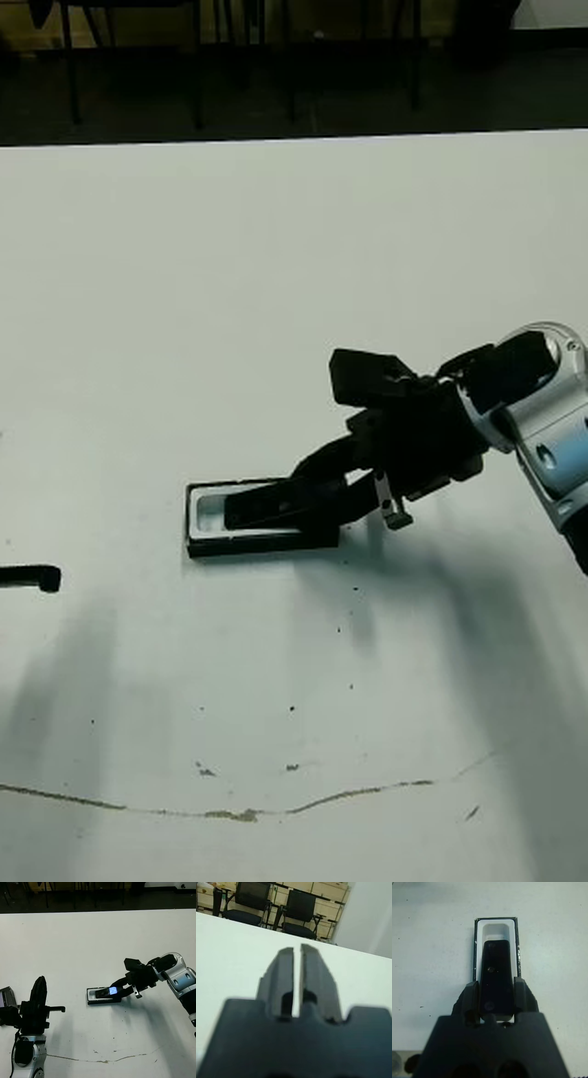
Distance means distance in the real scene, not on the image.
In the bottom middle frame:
**Question:** Distance from point [304, 983] to point [205, 908]?
**Answer:** 3.21 metres.

**Question:** Nearer to camera: point [269, 904], or point [304, 983]?
**Answer:** Point [304, 983].

**Question:** From point [312, 899], how far is point [260, 909]?
**Answer:** 0.77 metres.

**Question:** Checking: how far is point [361, 890] from my camera right now?
**Answer:** 2.49 metres.

**Question:** For this image, determine the depth of point [238, 972].
**Answer:** 0.34 metres.

